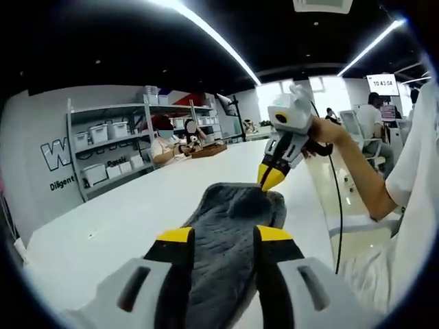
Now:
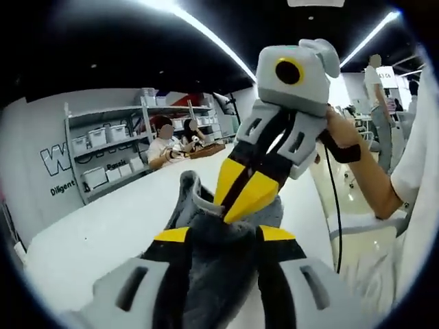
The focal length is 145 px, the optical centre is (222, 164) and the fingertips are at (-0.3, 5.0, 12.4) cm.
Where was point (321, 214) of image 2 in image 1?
[323, 213]
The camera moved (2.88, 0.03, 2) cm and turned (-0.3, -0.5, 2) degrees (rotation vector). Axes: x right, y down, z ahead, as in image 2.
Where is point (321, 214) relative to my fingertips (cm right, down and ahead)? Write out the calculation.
In image 1: (323, 213)
Lens distortion: too large to triangulate
Estimated depth ≈ 21.6 cm
Right of the camera ≈ 18.9 cm
Down from the camera ≈ 9.7 cm
Offset = (right, down, depth) − fingertips = (18.9, 9.7, 21.6) − (-0.3, 5.0, 12.4) = (19.2, 4.7, 9.2) cm
Between the fingers? no
